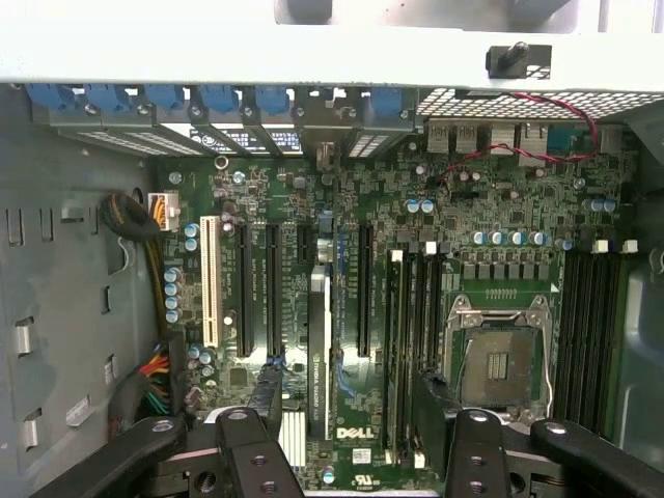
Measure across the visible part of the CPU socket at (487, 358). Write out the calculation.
Real size ≈ 7.5 cm
Opposite edges: (443, 358), (548, 359)
Apparent size = √((548 - 443)² + (359 - 358)²) = 105 px
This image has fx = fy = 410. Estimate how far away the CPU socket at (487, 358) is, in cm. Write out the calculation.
Distance = focal length · real size / apparent size = 410 · 7.5 / 105 = 29.3 cm
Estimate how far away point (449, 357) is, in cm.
28.6
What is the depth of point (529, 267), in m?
0.274
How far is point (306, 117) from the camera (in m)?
0.160
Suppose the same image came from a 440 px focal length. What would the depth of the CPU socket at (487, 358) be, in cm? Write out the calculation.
Distance = focal length · real size / apparent size = 440 · 7.5 / 105 = 31.4 cm
